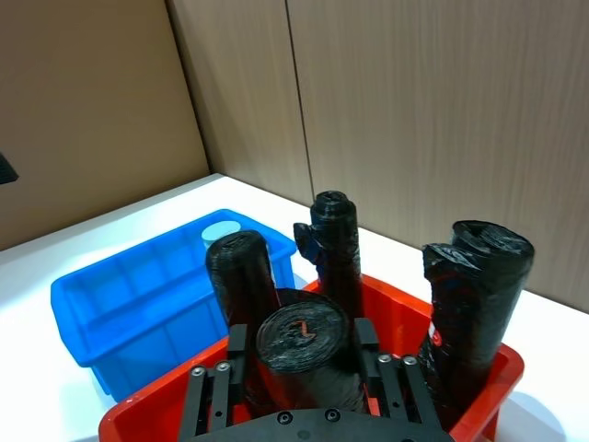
**Question:** Estimate how far from the lens the spot at 63,253 is. I need it in metres. Tell me briefly.
**Answer:** The depth is 0.663 m.

**Question:** Who's closer to the camera, the spot at 540,191 or the spot at 94,197? Tell me briefly.
**Answer:** The spot at 540,191 is closest.

**Question:** what is distance of the spot at 490,159 to the camera
I need it in metres. Tell me briefly.
**Answer:** The depth is 0.374 m.

